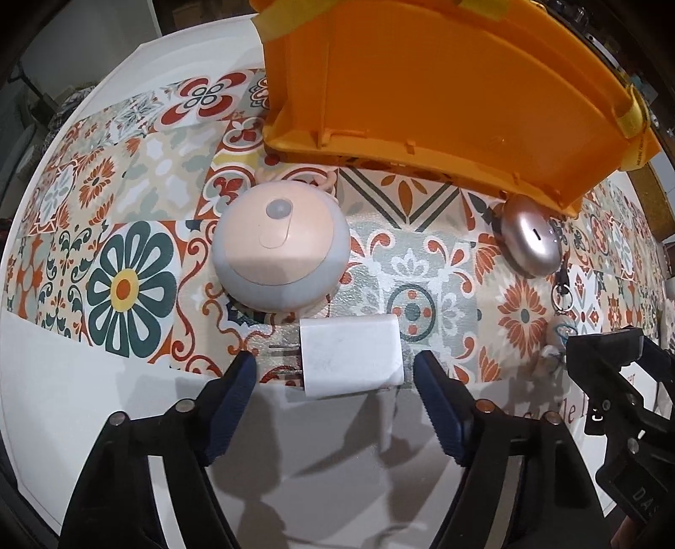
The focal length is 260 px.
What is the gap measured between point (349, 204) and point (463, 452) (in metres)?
0.144

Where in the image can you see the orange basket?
(422,85)

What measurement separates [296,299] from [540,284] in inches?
7.16

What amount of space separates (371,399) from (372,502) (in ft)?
0.224

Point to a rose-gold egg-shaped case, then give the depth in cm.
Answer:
(532, 241), 13.4 cm

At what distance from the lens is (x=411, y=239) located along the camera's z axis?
0.154m

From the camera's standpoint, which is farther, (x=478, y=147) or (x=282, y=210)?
(x=478, y=147)

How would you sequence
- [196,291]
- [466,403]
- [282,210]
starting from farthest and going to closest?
[196,291] → [282,210] → [466,403]

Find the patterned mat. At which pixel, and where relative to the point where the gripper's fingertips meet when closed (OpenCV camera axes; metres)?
(127, 169), offset (-0.182, -0.138, 0.025)

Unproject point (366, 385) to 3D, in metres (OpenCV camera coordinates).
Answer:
(0.015, 0.044, 0.110)

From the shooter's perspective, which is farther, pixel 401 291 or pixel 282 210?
pixel 401 291

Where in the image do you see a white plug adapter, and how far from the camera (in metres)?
(352, 357), 0.111 metres

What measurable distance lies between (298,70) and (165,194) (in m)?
0.124

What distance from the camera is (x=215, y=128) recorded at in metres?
0.169

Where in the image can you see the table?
[85, 380]

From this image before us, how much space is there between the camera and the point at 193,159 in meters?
0.160

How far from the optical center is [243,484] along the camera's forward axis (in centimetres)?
11.0

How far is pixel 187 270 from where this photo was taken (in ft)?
0.455

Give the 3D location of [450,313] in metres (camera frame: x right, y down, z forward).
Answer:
(0.070, 0.015, 0.144)

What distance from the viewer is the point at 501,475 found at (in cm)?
4.2

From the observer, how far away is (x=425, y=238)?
0.509ft

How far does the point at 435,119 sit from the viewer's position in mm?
127
